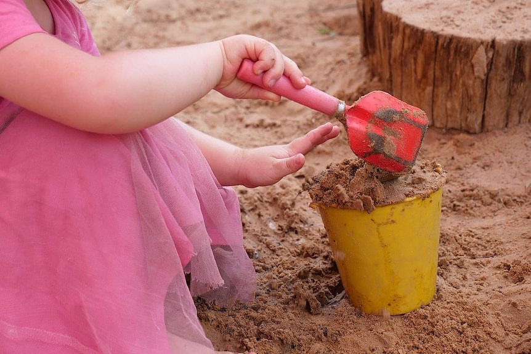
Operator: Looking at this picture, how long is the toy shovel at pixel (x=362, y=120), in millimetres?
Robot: 199
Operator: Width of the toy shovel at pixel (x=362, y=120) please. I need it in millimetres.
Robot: 61
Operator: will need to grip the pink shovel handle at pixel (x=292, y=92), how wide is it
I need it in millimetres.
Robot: 19
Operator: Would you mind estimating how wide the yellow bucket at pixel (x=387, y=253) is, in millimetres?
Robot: 117
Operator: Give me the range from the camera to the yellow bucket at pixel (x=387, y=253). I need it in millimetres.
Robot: 973
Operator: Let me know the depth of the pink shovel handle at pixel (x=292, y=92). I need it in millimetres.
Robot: 938
